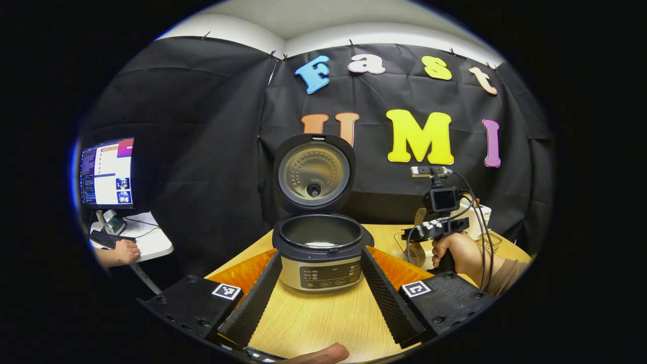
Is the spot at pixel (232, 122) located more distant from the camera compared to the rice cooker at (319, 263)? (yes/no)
yes
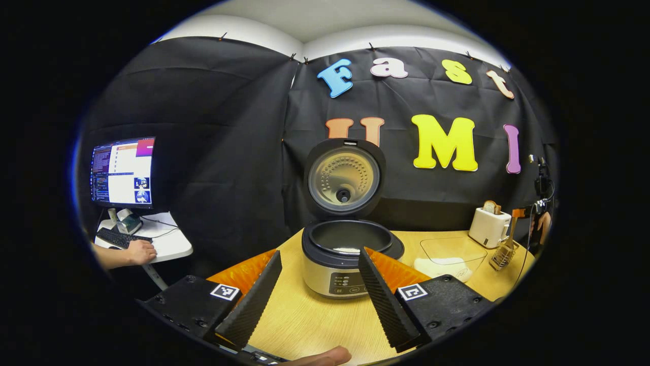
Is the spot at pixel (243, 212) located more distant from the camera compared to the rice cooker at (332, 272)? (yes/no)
yes
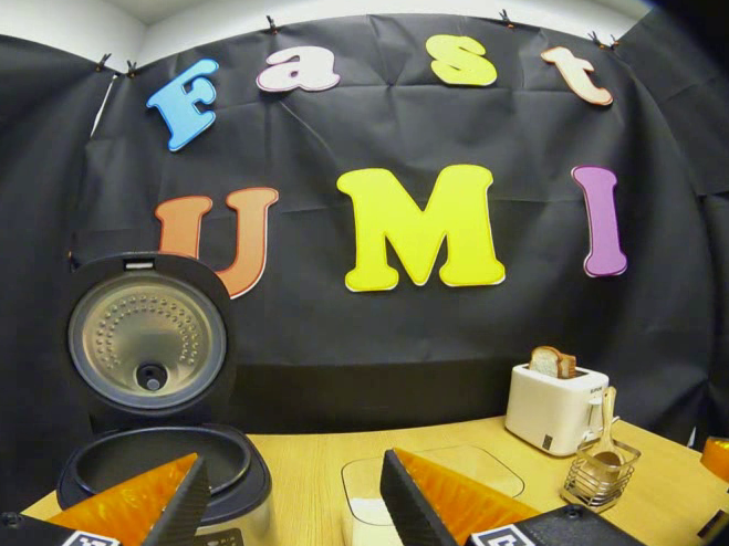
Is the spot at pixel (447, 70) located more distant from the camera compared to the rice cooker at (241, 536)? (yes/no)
yes
